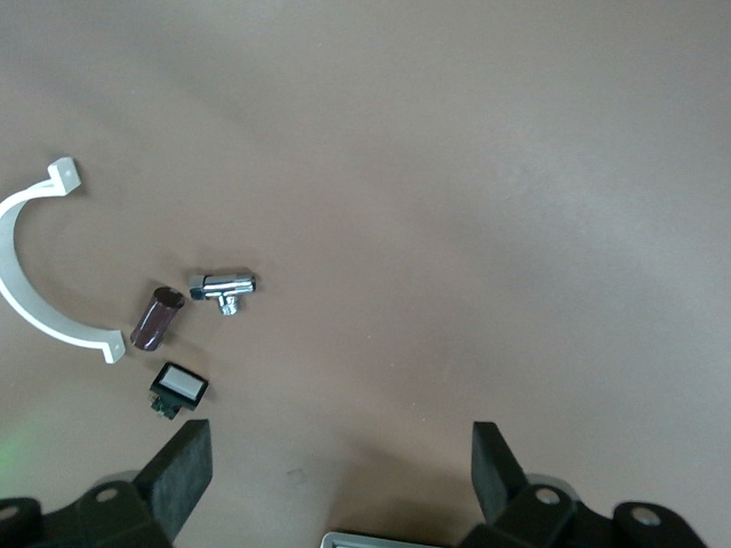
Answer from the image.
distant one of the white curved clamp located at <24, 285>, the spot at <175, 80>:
white curved clamp located at <24, 285>
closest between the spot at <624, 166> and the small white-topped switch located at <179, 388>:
spot at <624, 166>
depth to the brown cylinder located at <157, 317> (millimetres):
414
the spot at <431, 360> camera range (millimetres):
466
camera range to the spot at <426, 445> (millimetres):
521
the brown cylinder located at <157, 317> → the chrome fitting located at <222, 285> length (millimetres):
71
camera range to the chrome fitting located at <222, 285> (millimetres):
407
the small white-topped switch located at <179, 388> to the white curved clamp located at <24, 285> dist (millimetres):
176
